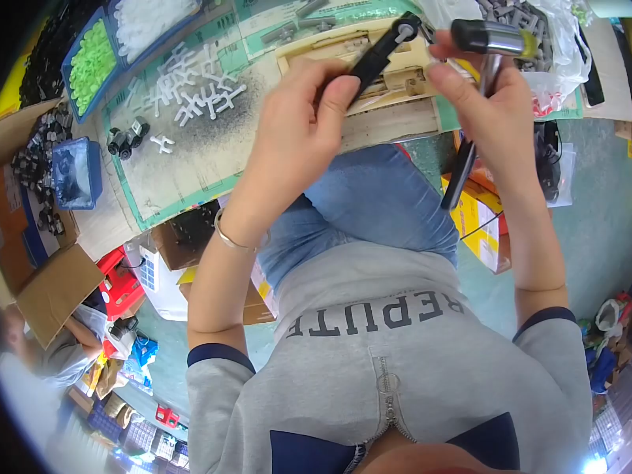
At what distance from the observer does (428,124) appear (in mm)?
214

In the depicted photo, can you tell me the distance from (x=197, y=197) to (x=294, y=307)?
195 millimetres

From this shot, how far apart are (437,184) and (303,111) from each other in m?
0.906

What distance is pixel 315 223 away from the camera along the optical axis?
1.330 feet

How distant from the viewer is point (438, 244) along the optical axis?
0.331m

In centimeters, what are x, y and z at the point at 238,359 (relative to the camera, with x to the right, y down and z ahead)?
(-9.0, 13.5, 23.7)

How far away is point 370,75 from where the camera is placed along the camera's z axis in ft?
0.456

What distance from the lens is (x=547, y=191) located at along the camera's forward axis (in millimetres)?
417

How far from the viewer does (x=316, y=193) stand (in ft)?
1.047

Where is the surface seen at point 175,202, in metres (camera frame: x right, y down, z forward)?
(-0.184, -0.044, 0.277)

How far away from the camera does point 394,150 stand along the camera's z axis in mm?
294

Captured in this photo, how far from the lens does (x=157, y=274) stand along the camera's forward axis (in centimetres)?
84.7

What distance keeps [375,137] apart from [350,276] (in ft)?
0.554

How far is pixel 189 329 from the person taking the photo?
258 mm

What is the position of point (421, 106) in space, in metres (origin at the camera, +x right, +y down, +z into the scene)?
(0.105, -0.135, 0.207)
